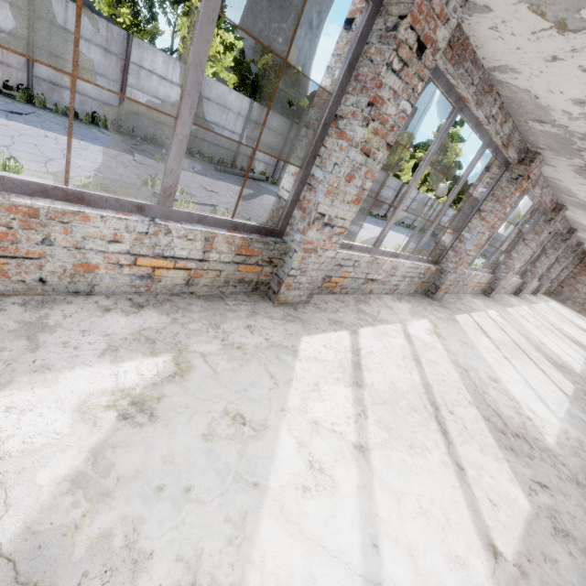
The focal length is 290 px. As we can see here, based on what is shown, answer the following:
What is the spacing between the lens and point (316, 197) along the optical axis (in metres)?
2.94

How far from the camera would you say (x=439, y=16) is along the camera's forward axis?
2404 millimetres

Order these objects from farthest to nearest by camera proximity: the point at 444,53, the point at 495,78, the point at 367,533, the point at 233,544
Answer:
1. the point at 495,78
2. the point at 444,53
3. the point at 367,533
4. the point at 233,544

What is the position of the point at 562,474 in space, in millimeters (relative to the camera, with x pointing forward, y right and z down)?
(2941, 2707, 1825)

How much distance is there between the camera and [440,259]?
6.26m

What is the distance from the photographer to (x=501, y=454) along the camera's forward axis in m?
2.81

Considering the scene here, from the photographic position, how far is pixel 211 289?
3.02 metres

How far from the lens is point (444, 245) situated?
6297mm

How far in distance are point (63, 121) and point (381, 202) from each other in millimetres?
24106

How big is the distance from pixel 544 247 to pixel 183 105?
48.7ft

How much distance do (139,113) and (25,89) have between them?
4.03 m

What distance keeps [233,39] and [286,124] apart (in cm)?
608

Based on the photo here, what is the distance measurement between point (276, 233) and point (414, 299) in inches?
152

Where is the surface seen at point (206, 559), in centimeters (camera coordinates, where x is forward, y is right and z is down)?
(129, -38, 118)

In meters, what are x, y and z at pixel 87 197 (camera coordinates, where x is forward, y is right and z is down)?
(2.04, -1.43, -0.67)

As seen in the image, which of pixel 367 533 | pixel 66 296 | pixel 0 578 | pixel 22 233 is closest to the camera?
pixel 0 578

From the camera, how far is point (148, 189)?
8531 mm

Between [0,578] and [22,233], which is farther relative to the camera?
[22,233]

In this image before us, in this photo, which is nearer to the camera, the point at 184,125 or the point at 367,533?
the point at 367,533

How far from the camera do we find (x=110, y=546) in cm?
121

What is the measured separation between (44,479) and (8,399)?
50 centimetres

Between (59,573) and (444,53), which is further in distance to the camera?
(444,53)

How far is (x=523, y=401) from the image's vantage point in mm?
4004
